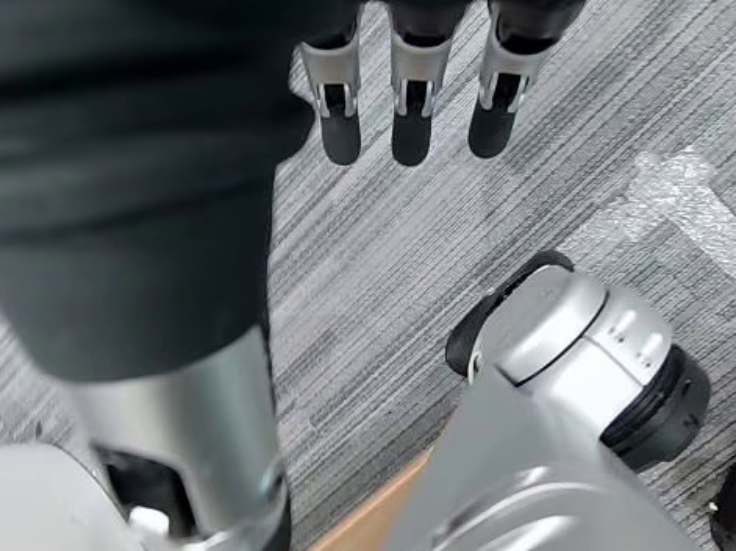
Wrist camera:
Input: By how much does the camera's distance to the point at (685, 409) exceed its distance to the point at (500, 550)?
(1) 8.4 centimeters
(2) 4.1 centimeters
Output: 1
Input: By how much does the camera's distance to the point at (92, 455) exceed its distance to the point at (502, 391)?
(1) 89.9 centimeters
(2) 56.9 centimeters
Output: 2
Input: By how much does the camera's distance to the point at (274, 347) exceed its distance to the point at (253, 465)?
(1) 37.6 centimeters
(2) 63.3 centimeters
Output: 2
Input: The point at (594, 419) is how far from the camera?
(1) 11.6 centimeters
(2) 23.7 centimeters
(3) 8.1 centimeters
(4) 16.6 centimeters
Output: 2
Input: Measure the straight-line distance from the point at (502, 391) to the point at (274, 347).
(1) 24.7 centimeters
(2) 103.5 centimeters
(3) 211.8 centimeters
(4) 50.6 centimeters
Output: 4
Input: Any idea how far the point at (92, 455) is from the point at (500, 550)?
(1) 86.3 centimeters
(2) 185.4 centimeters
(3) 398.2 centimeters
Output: 1
